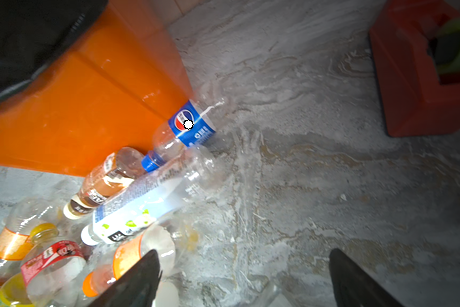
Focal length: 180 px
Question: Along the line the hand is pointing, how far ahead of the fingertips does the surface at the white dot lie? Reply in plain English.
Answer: The fingertips would draw even with the surface at the white dot after a forward move of 16.5 centimetres.

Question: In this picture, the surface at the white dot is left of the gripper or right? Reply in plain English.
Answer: Relative to the gripper, the surface at the white dot is on the left.

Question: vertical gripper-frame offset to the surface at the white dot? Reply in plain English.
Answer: From the hand camera's perspective, the surface at the white dot is offset from the gripper centerline by 1.8 centimetres up.

